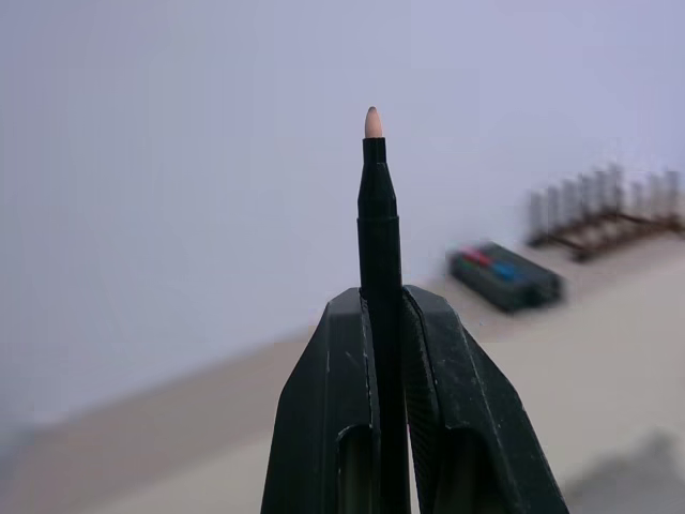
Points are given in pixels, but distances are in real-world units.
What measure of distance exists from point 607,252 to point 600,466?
1.529ft

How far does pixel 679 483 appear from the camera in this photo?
0.31 meters

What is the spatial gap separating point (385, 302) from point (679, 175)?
42.39 inches

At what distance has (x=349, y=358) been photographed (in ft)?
0.23

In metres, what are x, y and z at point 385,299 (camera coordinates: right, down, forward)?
(0.009, 0.009, 0.093)

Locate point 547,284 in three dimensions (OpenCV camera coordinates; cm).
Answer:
(27.9, 3.4, 57.2)

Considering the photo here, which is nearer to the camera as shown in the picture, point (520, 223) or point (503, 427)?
point (503, 427)

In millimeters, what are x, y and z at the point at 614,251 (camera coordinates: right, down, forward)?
(455, -14, 696)

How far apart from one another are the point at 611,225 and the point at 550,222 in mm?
111

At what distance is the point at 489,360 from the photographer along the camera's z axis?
71mm

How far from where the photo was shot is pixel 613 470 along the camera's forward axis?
12.92 inches

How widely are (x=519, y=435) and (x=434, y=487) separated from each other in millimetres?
16

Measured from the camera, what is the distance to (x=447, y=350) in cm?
7.1

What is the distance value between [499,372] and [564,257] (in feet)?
2.43

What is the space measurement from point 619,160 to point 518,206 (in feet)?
0.81

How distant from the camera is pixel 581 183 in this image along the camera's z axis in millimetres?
796

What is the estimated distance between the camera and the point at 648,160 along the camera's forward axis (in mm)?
840

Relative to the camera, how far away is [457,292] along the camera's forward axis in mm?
686

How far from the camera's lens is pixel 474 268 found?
0.68 metres
